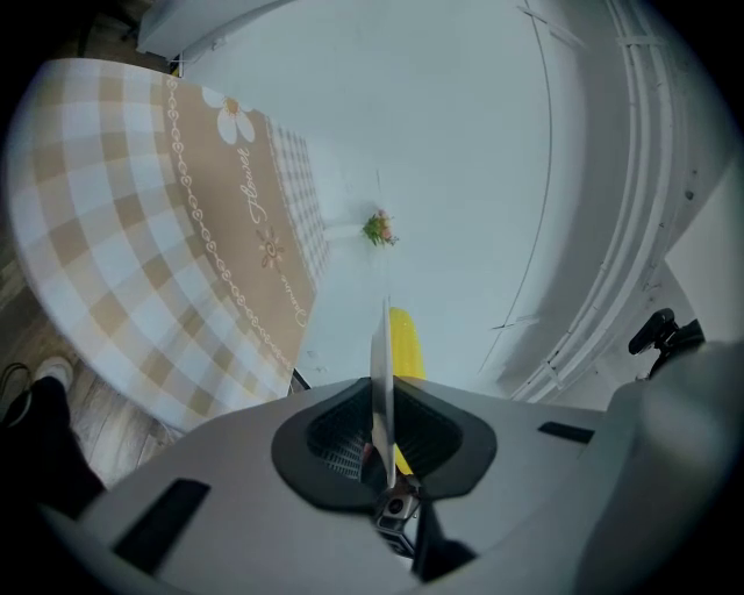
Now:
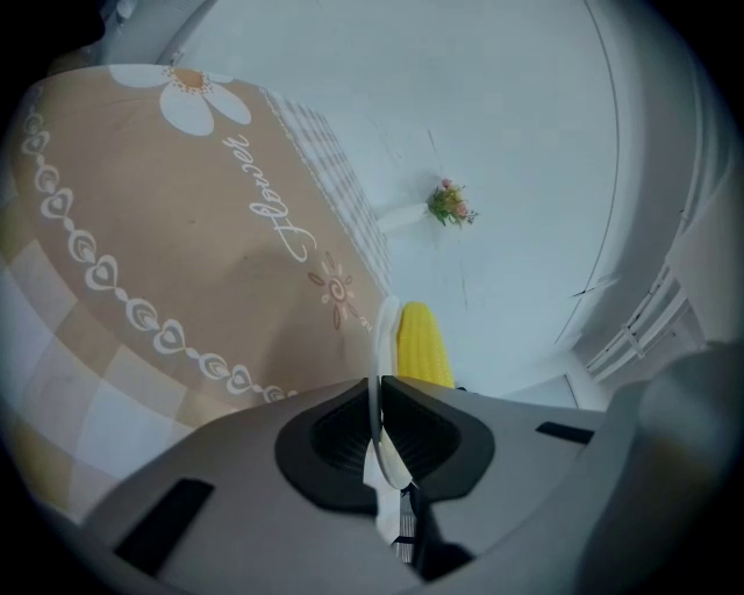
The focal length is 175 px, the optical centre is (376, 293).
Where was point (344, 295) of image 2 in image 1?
[274, 255]
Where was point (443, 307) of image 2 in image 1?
[370, 318]
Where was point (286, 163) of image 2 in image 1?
[265, 170]
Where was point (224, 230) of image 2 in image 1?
[227, 191]
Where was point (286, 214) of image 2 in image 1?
[255, 197]
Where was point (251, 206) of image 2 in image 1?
[240, 186]
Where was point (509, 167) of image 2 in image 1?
[436, 210]
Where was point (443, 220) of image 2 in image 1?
[374, 240]
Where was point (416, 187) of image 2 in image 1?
[360, 212]
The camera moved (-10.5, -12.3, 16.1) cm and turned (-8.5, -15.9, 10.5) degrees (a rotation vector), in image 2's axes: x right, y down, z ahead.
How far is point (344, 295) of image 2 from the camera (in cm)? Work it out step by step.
Match in image 1: (274, 255)
Lens distortion: too large to triangulate
Depth ≈ 27.4 cm
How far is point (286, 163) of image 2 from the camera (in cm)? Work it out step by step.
Match in image 1: (265, 170)
Lens distortion: too large to triangulate
Depth ≈ 20.9 cm
